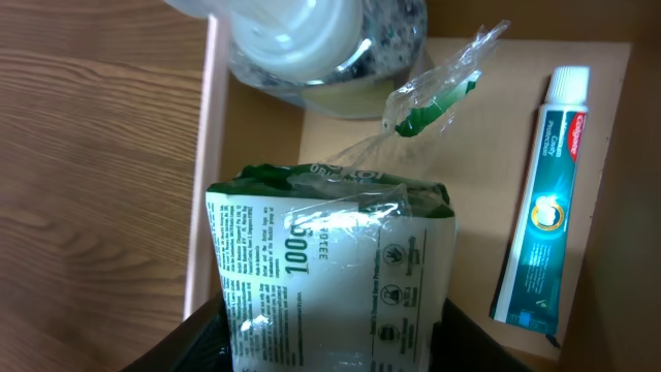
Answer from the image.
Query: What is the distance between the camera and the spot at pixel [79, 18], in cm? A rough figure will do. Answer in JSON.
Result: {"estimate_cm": 30}
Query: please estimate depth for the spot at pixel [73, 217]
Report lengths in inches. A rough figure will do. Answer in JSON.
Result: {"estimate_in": 13}
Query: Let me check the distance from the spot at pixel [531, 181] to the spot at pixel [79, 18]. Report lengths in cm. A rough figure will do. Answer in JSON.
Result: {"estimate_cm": 39}
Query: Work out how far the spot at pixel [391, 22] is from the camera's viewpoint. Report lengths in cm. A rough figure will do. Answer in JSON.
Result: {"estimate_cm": 12}
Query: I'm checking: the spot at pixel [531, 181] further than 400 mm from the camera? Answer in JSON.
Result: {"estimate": false}
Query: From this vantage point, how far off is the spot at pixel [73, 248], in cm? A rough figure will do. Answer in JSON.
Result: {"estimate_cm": 32}
